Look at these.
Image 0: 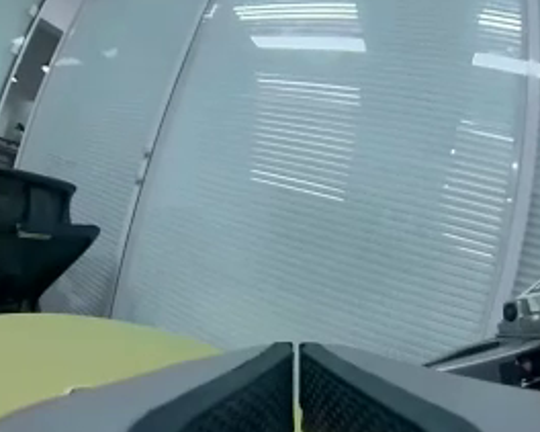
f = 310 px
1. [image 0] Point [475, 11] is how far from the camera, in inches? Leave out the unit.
25.9
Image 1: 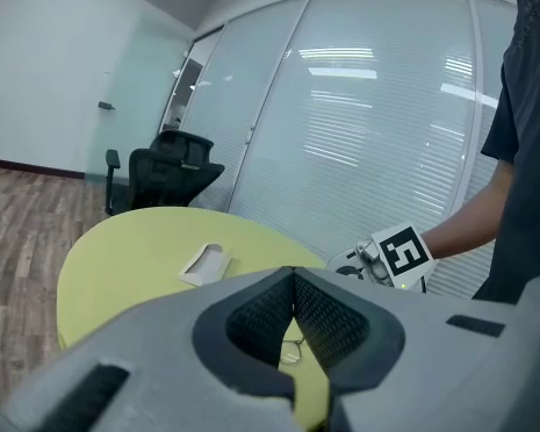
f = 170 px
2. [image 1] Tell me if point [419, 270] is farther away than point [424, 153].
No.
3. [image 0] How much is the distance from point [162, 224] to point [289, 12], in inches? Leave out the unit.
31.8
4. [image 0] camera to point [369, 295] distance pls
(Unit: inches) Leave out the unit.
28.1
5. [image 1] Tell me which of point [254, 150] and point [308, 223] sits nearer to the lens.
point [308, 223]
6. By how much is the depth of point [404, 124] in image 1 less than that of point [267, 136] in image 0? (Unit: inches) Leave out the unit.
13.3
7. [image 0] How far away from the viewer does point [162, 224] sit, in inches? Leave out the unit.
38.8
